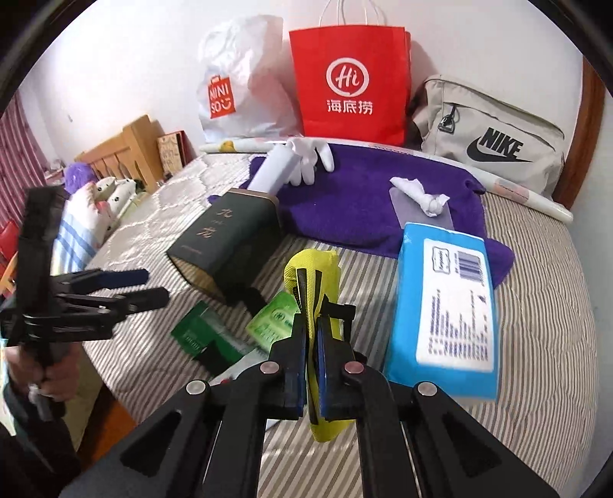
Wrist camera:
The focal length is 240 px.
Pixel (422, 135) has a depth from the camera of 40.2 centimetres.
Pixel (196, 203) appears at a camera distance of 38.2 centimetres.
The real-world distance between pixel (422, 135) and pixel (196, 203) is approximately 46.6 centimetres.
In this image, the depth of pixel (315, 460) is roughly 13.8 centimetres.
For pixel (269, 267) versus pixel (191, 276), closer to the camera is pixel (191, 276).
